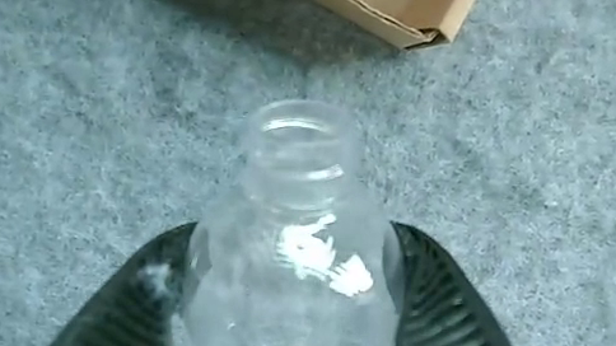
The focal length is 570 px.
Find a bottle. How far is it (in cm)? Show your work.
Location: (255, 319)
Edges: (187, 269), (402, 269)
Span in pixels = 402 - 187 = 215 px
Physical span ~ 4.1 cm
Depth = focal length * physical span / span in pixels = 570 * 4.1 / 215 = 10.9 cm
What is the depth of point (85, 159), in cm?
19.9
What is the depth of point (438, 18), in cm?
17.0
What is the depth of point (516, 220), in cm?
21.5
